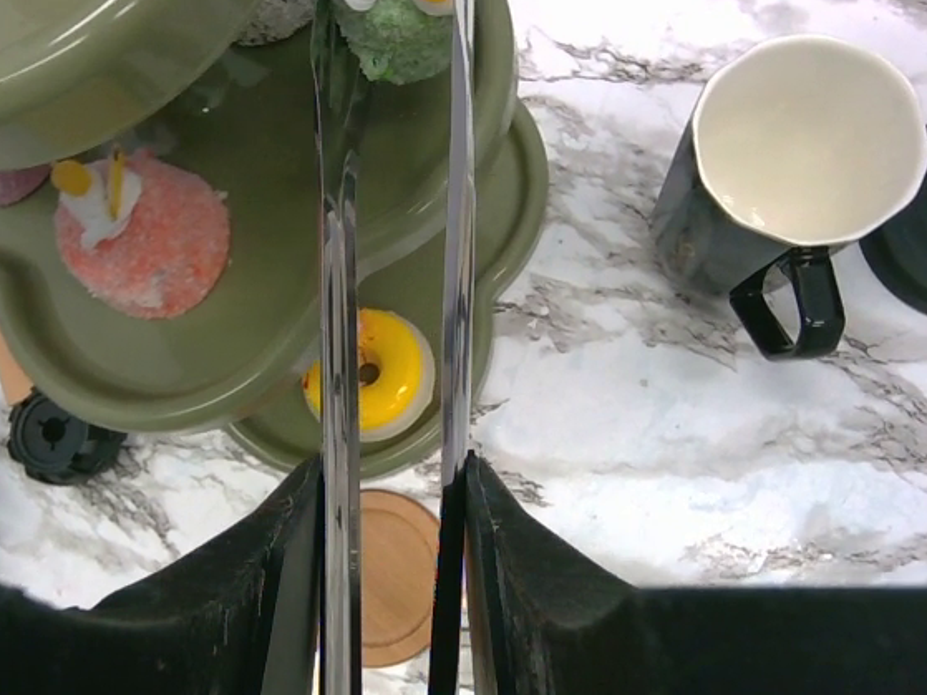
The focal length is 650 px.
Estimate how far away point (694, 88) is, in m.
0.36
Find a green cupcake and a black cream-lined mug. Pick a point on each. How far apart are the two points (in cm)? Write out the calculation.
Green cupcake: pixel (392, 35), depth ≈ 17.6 cm
Black cream-lined mug: pixel (785, 171), depth ≈ 23.7 cm
Offset in the image plane ≈ 14.2 cm
Depth offset = 23.7 − 17.6 = 6.1 cm
Straight-line distance = √(offset in the image plane² + depth offset²) = √(14.2² + 6.1²) = 15.5 cm
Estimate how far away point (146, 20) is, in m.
0.10
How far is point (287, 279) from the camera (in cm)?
22.2
